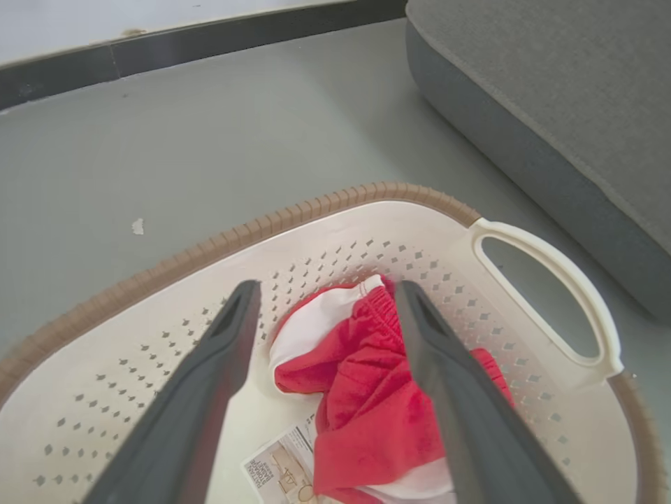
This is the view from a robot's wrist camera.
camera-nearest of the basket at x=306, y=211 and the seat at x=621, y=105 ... The basket.
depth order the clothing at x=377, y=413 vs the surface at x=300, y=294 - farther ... The surface at x=300, y=294.
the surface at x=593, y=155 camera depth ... 30.6 centimetres.
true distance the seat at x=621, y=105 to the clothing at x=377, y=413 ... 30.9 centimetres.
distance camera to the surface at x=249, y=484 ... 25.0 centimetres.
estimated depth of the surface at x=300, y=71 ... 50.4 centimetres.
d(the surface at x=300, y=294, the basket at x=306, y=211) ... 9.2 centimetres.
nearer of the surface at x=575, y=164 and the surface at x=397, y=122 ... The surface at x=575, y=164.
